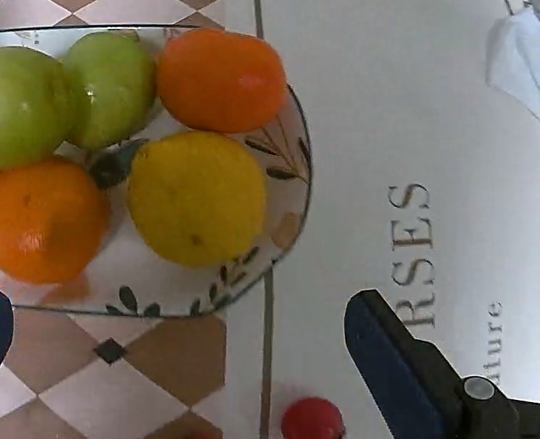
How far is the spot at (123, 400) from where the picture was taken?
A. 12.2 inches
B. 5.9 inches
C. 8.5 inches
C. 8.5 inches

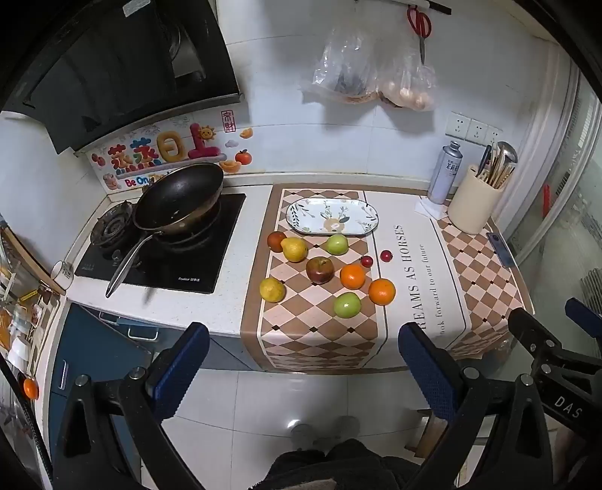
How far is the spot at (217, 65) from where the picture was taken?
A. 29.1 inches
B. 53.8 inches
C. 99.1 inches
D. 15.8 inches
D. 15.8 inches

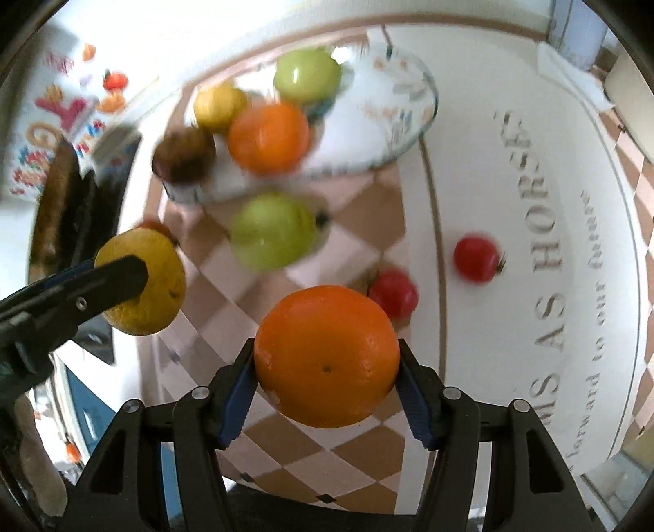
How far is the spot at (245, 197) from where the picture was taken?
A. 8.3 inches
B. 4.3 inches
A. 8.3 inches

